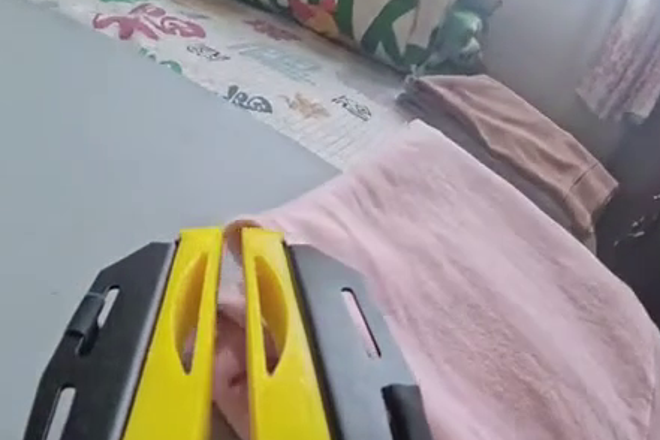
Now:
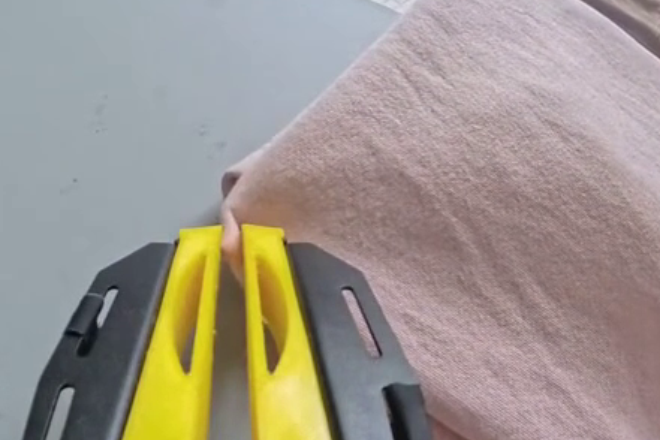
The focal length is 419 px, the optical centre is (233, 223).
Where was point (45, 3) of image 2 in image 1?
[28, 98]
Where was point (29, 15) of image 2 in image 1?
[12, 107]
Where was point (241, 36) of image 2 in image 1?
[205, 176]
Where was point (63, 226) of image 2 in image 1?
[39, 334]
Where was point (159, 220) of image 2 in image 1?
hidden
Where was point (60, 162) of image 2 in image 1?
[37, 270]
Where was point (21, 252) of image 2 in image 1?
out of view
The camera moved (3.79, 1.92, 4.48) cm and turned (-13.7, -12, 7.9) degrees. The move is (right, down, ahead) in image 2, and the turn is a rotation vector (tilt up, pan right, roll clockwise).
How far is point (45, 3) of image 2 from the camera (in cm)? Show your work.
In image 1: (28, 98)
Lens distortion: too large to triangulate
Depth by eye ≈ 41.2 cm
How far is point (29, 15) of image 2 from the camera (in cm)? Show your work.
In image 1: (12, 107)
Lens distortion: too large to triangulate
Depth by eye ≈ 39.8 cm
